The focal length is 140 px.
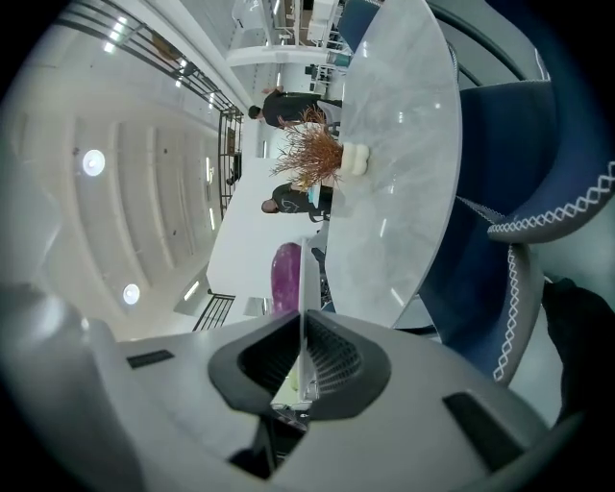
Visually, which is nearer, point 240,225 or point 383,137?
point 383,137

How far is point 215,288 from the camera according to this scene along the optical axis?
405.3 cm

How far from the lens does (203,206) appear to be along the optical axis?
650.8 centimetres

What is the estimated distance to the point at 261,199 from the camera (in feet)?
10.224

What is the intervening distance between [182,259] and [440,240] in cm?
778.0

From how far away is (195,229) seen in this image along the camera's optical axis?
616.4cm

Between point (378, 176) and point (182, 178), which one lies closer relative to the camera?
point (378, 176)

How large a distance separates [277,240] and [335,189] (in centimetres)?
288.1

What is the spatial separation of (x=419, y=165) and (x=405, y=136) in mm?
76

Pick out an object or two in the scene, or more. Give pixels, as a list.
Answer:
- eggplant (286,280)

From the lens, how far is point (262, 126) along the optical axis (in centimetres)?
414.0

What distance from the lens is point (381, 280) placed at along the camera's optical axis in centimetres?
30.1

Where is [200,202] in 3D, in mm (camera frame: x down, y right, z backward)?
(-2035, -5357, -6223)

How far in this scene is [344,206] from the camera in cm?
59.4

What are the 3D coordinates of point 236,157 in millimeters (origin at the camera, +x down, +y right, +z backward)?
(-2765, -2258, -4032)

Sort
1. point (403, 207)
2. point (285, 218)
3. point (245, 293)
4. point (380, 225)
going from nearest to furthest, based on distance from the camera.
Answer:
point (403, 207)
point (380, 225)
point (285, 218)
point (245, 293)

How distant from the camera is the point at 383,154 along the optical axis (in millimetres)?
292

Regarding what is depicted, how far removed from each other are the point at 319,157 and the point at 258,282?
4.080m
